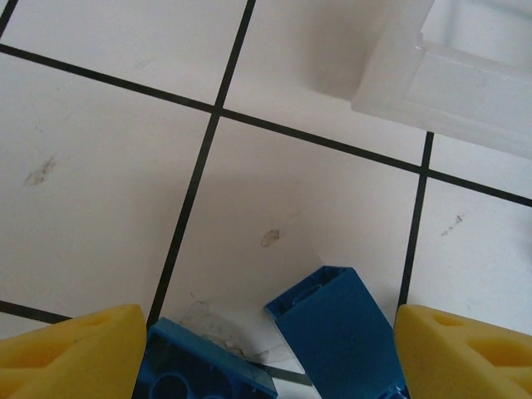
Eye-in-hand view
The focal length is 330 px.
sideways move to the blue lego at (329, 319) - 0.02 meters to the right
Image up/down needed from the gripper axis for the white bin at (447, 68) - Up
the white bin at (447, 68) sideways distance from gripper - 0.09 meters to the right
